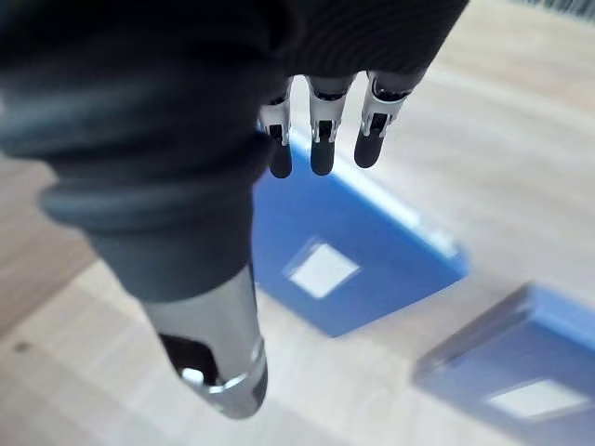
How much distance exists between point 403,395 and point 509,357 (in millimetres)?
193

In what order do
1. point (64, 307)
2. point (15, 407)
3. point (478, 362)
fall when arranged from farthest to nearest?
point (64, 307), point (15, 407), point (478, 362)

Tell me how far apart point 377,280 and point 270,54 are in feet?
0.838

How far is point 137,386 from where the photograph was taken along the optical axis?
0.372 m

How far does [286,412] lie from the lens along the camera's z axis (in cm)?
37.8

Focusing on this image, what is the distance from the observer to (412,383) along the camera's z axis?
413 mm

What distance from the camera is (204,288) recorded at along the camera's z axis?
61mm

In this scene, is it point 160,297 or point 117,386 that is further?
point 117,386

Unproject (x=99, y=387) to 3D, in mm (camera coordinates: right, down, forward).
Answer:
(-245, 200, 365)

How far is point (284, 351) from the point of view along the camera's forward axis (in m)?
0.423

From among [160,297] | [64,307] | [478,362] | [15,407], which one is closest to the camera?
[160,297]

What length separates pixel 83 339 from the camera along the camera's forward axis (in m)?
0.397

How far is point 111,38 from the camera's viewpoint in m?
0.039

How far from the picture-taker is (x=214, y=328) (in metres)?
0.068

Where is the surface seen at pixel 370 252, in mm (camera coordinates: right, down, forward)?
(75, 17, 258)

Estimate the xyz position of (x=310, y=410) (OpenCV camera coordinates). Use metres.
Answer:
(0.031, 0.240, 0.383)

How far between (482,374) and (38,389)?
1.736ft

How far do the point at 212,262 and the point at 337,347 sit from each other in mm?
425

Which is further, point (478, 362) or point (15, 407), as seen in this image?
point (15, 407)

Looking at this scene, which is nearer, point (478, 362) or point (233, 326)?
point (233, 326)

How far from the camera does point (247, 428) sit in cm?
36.0

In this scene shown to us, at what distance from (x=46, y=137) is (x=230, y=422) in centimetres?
41.0

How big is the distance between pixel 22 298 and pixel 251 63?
0.511 m
